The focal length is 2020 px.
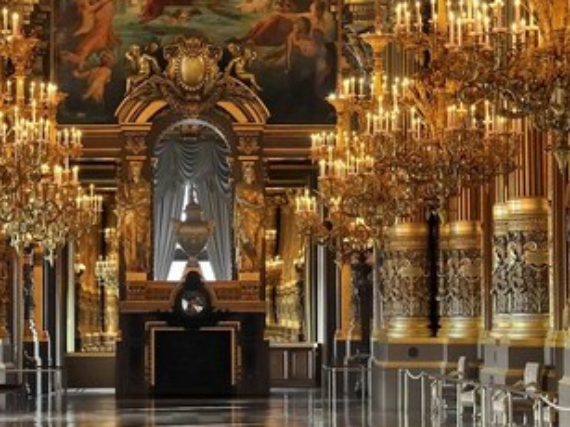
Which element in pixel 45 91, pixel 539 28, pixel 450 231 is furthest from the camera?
pixel 450 231

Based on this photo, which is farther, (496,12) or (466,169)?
(466,169)

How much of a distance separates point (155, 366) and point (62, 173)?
17.3 metres

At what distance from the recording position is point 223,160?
53.9 metres

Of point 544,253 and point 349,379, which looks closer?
point 544,253

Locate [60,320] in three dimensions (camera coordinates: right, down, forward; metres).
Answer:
(-6.10, 2.90, 54.62)

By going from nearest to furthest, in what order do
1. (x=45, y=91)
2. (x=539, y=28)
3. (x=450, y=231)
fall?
(x=539, y=28), (x=45, y=91), (x=450, y=231)

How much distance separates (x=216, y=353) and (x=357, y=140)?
72.3ft

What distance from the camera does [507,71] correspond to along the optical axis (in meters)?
17.8

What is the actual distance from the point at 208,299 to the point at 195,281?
2.22 feet

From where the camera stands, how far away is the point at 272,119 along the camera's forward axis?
5186 centimetres

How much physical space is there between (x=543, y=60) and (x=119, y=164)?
34049mm

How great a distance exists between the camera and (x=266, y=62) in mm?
51530

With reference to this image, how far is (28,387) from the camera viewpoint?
46.8 metres

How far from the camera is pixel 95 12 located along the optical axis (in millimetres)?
50301

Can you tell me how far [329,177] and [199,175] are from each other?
21.7 meters

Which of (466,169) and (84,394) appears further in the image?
(84,394)

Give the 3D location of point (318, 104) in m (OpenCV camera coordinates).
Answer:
(0.85, -2.78, 51.63)

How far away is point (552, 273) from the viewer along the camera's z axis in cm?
3051

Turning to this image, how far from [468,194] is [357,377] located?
44.9 ft

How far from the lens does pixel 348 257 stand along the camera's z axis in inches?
1862

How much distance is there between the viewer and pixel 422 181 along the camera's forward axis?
25.8 metres

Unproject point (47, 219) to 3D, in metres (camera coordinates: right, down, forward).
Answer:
(-3.95, 0.11, 33.42)
